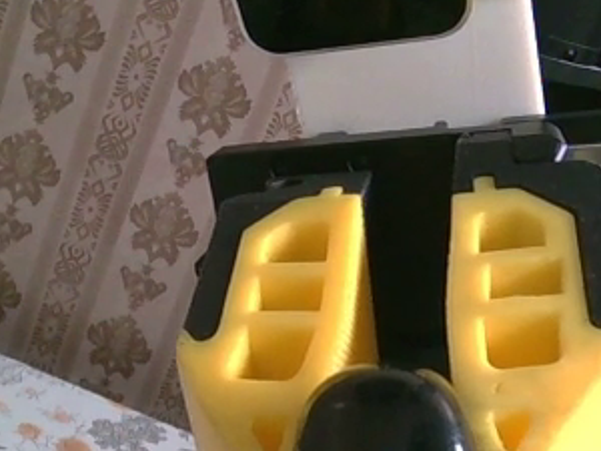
closest between pixel <343, 403> and pixel <397, 359> = pixel <343, 403>
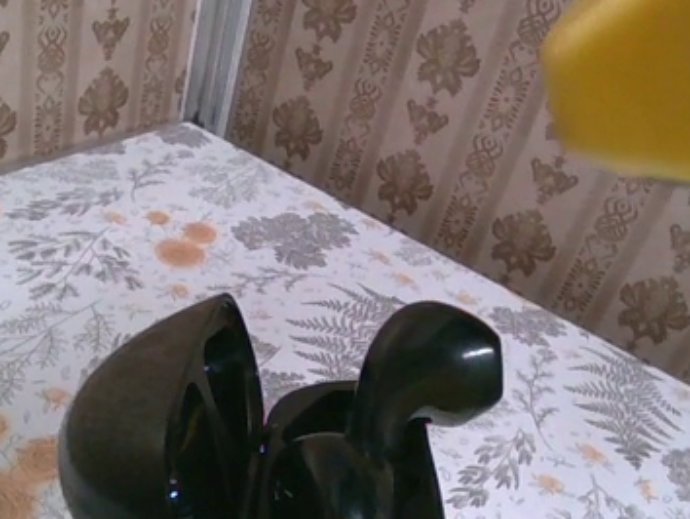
closest between pixel <238, 354> and pixel <266, 118> = pixel <238, 354>
